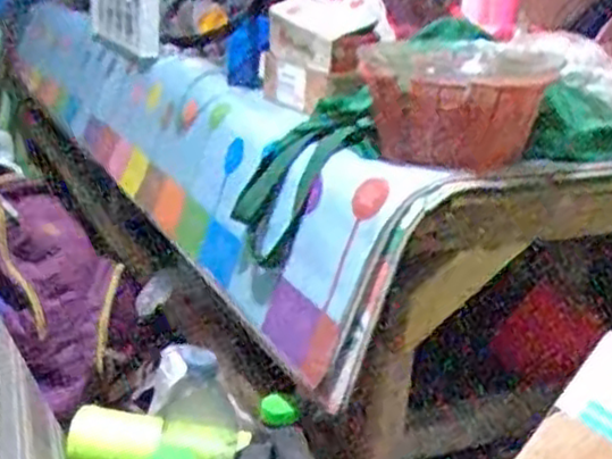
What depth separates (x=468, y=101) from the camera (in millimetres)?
780

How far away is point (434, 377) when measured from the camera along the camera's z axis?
2.998 ft

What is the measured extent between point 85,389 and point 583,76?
0.813 meters

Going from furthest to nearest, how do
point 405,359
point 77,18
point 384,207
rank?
point 77,18
point 405,359
point 384,207

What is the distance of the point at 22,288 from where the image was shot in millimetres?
1223

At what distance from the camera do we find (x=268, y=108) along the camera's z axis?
114.6 cm

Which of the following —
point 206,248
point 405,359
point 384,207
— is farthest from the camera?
point 206,248

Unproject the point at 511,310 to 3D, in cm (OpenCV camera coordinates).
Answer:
(22.9, 9.0, 92.1)

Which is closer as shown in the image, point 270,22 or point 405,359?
point 405,359

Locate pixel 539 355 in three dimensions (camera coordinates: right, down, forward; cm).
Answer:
(27.4, 14.7, 96.8)

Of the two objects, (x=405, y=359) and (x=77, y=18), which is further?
(x=77, y=18)

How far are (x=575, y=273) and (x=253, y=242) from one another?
0.365 meters

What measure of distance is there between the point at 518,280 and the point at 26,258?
705mm

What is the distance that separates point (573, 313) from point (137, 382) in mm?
644

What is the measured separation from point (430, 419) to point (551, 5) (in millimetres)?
708

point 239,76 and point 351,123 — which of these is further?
point 239,76

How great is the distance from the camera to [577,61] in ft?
2.844

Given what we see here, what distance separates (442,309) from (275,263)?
0.620 feet

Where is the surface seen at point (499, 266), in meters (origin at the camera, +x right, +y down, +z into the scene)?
(0.197, 0.038, 0.844)

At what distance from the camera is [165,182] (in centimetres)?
124.7

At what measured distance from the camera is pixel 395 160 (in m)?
0.842

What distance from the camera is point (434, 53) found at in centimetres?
93.3

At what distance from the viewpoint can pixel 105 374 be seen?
1.219 m
